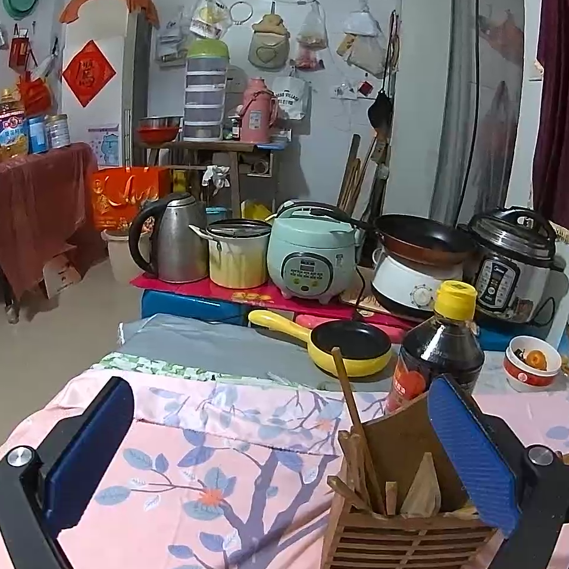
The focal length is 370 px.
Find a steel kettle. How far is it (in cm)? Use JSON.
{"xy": [179, 254], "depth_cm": 91.1}
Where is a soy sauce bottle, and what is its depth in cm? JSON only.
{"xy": [440, 345], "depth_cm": 26.7}
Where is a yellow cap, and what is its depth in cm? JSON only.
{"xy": [453, 297], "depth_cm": 26.2}
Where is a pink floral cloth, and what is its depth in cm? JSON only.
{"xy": [196, 541], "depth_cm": 28.2}
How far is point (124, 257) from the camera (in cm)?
180.5
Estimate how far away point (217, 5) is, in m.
1.858
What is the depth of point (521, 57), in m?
1.660
